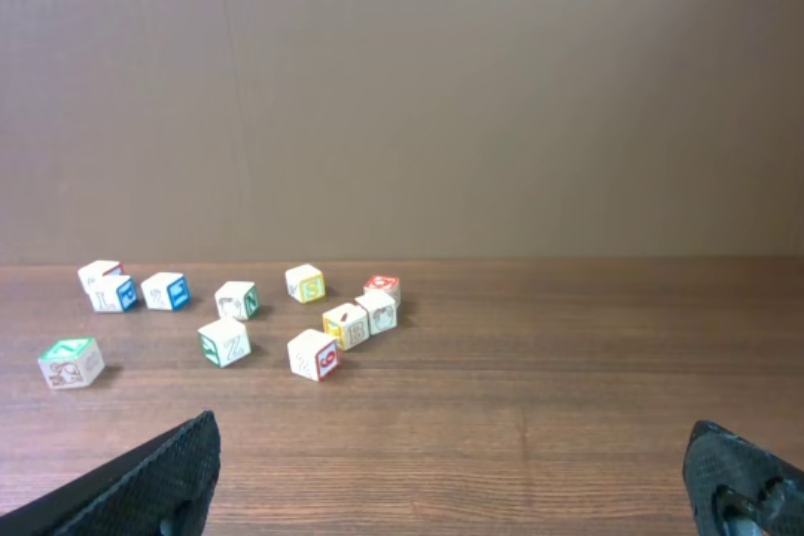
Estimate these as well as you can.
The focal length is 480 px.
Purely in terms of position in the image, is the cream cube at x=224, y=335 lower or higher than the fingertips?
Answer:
Higher
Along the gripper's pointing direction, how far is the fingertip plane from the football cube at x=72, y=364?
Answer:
25.1 cm
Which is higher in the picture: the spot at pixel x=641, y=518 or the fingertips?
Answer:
The fingertips
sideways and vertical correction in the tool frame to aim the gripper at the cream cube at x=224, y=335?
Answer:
20.4 cm left, 16.1 cm down
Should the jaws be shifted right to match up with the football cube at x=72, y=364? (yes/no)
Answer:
No
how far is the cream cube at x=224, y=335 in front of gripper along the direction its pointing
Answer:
28.9 cm
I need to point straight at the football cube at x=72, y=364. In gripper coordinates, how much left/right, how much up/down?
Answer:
31.5 cm left, 16.5 cm down
